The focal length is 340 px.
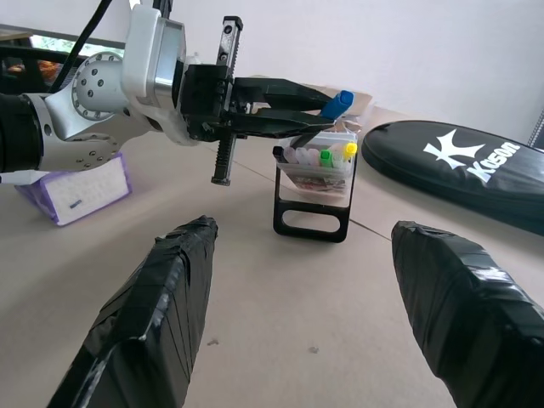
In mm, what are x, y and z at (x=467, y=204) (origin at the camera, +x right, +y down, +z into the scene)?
(242, 1, 397)

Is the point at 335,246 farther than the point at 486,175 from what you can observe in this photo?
No

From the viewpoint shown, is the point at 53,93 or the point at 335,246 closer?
the point at 53,93

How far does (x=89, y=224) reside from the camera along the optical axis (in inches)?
13.70

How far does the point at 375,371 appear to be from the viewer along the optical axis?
0.219 meters

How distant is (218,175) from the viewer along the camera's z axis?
276 mm

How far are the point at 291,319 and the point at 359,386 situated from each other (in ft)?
0.215

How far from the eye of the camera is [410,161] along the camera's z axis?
438 mm

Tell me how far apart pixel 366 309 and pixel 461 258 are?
8.22 inches

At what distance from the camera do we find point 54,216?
1.098 feet

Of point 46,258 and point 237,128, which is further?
point 46,258

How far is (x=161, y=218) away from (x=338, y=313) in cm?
21.0

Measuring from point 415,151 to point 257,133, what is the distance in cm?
28.7

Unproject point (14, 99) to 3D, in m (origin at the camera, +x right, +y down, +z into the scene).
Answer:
(-0.183, -0.076, 0.238)

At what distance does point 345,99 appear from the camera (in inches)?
9.63

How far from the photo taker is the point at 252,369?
221 mm

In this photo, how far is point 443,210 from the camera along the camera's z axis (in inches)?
15.43

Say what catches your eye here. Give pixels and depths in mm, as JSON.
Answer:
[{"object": "pen holder", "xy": [314, 192], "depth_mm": 366}, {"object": "blue-ended pen", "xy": [337, 104], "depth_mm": 246}]
